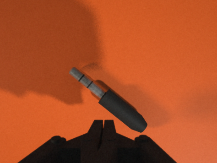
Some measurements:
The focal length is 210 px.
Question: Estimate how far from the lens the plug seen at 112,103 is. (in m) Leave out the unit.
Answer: 0.145

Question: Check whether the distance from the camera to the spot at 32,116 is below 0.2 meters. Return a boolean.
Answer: true

